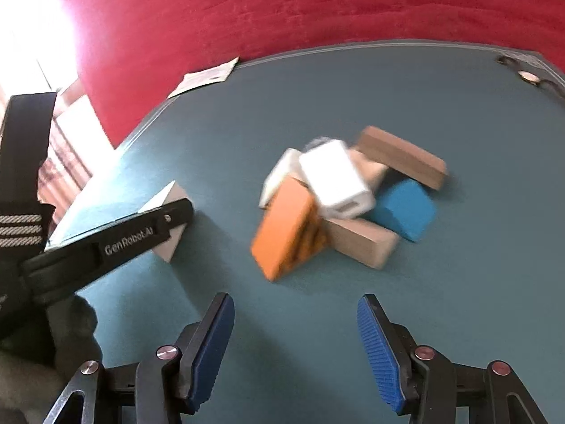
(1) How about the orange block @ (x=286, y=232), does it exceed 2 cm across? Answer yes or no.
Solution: yes
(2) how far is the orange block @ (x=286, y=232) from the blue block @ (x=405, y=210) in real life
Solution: approx. 7.1 cm
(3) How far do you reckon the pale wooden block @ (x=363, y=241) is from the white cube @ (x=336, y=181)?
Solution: approx. 3.8 cm
